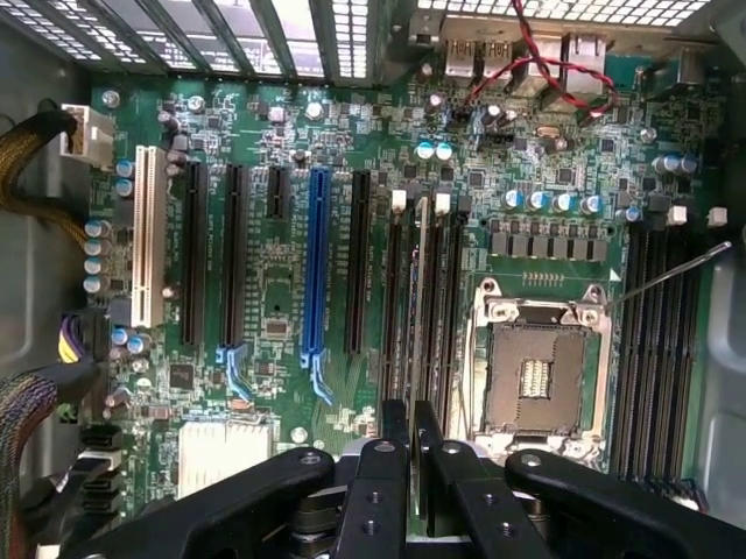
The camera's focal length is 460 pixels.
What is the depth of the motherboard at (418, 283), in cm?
23.5
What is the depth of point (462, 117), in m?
0.21
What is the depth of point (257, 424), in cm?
23.5
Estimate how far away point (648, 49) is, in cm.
21.1
